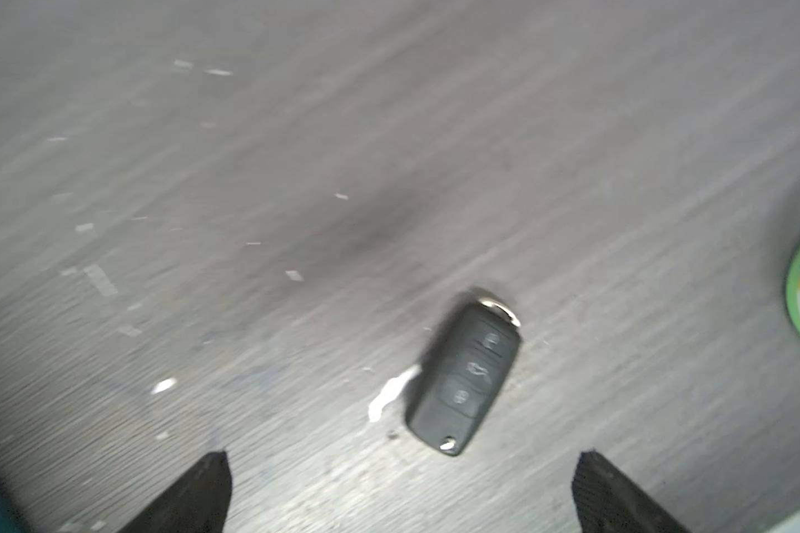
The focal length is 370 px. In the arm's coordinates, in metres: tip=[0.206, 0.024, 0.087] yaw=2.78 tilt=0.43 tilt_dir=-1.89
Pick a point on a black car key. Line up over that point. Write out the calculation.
Black car key: at (464, 373)
Spot straight below the gripper: (420, 363)
Gap right in the picture ≈ 0.020 m
Gap up in the picture ≈ -0.001 m
Picture right, in the arm's axes = (cos(yaw), sin(yaw)) = (cos(2.78), sin(2.78)) = (-0.935, 0.354)
Picture up, in the arm's axes = (-sin(yaw), cos(yaw)) = (-0.354, -0.935)
Move = gap right × picture right + gap up × picture up = 0.020 × (-0.935, 0.354) + (-0.001) × (-0.354, -0.935) = (-0.018, 0.008) m
Target = tip + move = (0.206, 0.024) + (-0.018, 0.008) = (0.188, 0.032) m
Distance to move = √((-0.018)² + 0.008²) = 0.01970 m
Lined up to begin with (within 0.02 m)? 0.01970 < 0.02, so yes
